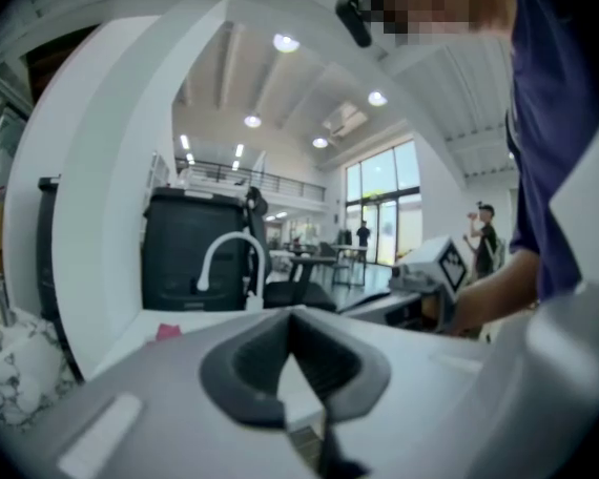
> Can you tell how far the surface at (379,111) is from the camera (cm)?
425.7 centimeters
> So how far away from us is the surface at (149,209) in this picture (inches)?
22.8 inches
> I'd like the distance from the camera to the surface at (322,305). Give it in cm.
87.8 centimeters
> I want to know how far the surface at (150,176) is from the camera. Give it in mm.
1413 millimeters
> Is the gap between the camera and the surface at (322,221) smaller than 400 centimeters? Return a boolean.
false
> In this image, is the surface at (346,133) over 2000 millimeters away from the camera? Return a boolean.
true
